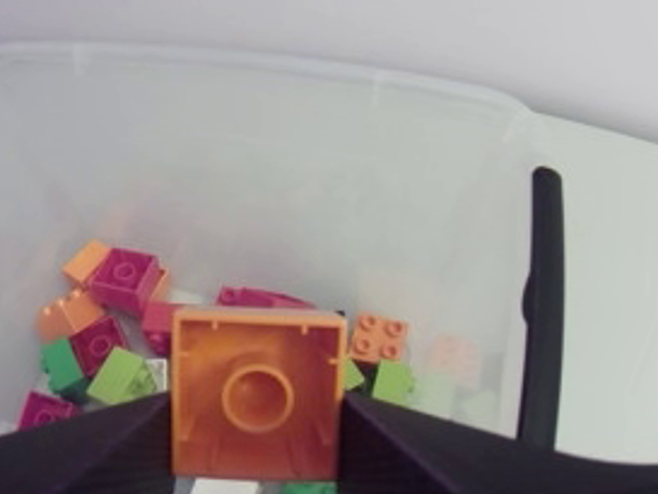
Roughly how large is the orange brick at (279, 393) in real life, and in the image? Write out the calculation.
Real span ≈ 3.3 cm
Edge pixels: (170, 388), (344, 396)
Apparent span = √((344 - 170)² + (396 - 388)²) = 174 px
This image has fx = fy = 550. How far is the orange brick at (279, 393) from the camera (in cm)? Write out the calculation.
Depth = focal length · real span / apparent span = 550 · 3.3 / 174 = 10.4 cm
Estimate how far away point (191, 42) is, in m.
0.50
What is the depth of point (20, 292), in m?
0.32
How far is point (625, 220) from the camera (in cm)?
36.5
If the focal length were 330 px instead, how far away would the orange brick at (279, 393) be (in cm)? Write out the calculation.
Depth = focal length · real span / apparent span = 330 · 3.3 / 174 = 6.3 cm
